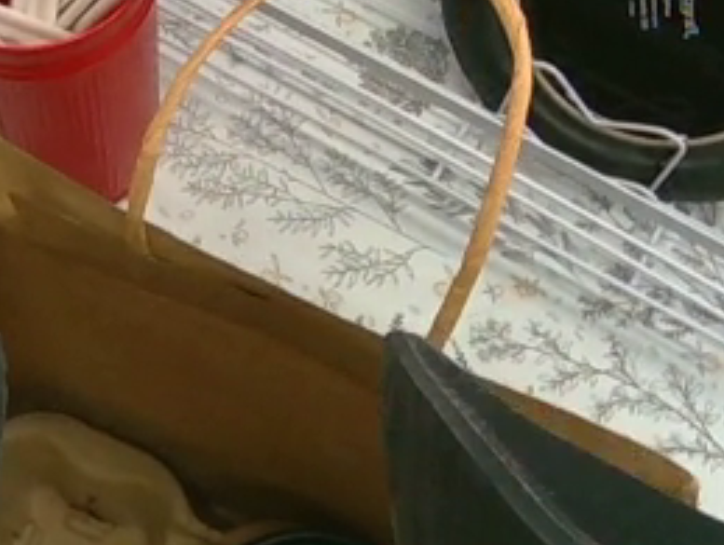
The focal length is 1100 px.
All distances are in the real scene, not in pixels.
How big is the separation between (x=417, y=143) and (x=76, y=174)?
18.8 centimetres

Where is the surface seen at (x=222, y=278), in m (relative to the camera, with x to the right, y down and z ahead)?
(-0.036, 0.001, 0.282)

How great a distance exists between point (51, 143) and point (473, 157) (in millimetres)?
232

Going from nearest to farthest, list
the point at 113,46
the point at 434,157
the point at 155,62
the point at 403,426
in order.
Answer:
the point at 403,426 → the point at 113,46 → the point at 155,62 → the point at 434,157

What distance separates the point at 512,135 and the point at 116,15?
0.24 meters

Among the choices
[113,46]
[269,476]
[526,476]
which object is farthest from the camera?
[113,46]

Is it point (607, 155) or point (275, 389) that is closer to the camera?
point (275, 389)

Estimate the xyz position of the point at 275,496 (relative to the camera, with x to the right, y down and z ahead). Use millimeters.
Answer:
(-34, 85, 423)

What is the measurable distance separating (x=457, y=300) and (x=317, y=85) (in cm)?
38.1

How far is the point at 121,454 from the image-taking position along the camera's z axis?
0.46 m

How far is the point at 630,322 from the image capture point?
576 millimetres

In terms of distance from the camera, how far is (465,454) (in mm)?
105

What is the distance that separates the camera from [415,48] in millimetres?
622

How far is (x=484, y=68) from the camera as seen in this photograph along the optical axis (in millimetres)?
560

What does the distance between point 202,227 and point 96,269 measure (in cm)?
26.1

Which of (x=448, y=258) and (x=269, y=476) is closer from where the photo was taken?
(x=269, y=476)

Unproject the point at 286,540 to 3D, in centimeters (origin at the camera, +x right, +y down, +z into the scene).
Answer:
(-2.7, 9.5, 39.4)

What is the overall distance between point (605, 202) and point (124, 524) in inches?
11.85

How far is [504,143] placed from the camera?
0.23m

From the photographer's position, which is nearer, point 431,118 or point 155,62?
point 155,62

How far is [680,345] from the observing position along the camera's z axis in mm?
576

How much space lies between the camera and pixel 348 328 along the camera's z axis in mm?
284

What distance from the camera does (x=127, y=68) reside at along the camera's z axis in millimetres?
460
